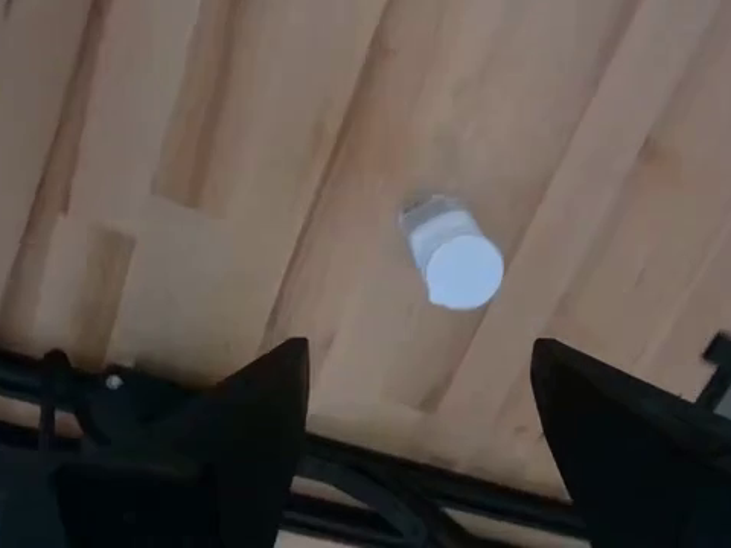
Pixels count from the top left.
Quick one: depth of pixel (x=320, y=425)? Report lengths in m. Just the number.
0.360

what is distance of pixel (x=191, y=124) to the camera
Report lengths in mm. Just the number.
288

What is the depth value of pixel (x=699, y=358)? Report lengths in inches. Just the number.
14.4

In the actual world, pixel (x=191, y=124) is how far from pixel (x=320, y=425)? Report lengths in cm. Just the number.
22.1

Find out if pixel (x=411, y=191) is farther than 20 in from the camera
No.

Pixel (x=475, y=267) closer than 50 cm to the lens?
Yes.

